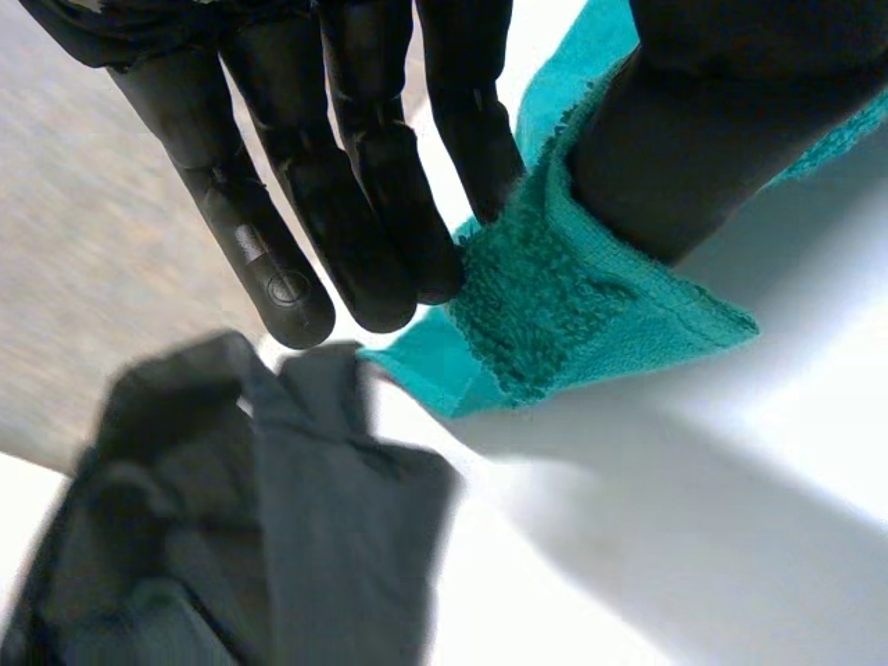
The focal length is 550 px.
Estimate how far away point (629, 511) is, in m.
0.234
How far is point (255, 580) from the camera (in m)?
0.287
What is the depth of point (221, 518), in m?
0.298
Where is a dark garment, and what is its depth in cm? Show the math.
Location: (217, 534)
Edge pixels: (64, 499), (447, 499)
Size in the image = 447 - 64 = 383 px
Real size ≈ 20.2 cm
Distance = focal length · real size / size in the image = 550 · 20.2 / 383 = 29.0 cm
